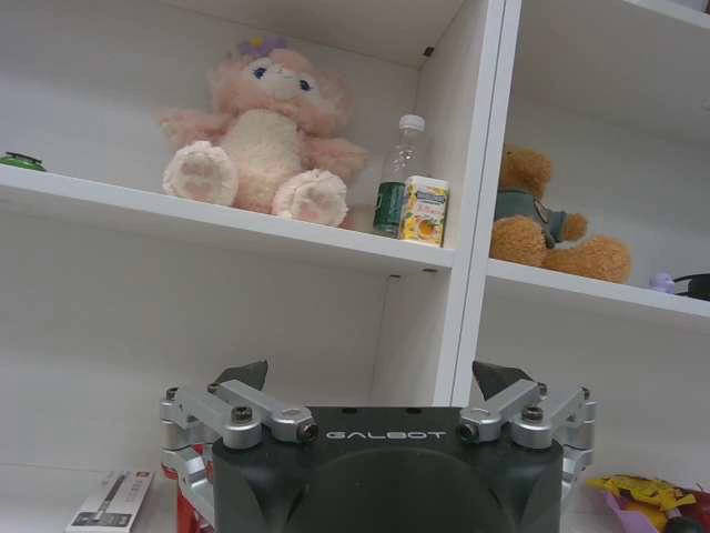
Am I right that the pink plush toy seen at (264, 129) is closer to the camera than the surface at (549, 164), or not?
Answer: yes
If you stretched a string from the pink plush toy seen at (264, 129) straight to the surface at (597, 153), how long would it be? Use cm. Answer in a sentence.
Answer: A straight line from the pink plush toy seen at (264, 129) to the surface at (597, 153) would be 58.8 cm long.
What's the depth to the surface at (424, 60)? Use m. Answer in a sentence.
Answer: Relative to the camera, the surface at (424, 60) sits at a depth of 0.676 m.
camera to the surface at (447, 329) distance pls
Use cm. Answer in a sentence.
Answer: In this image, the depth of the surface at (447, 329) is roughly 43.4 cm.
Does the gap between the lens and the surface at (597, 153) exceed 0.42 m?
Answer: yes
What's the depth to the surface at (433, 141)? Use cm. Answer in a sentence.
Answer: From the lens, the surface at (433, 141) is about 56.9 cm away.
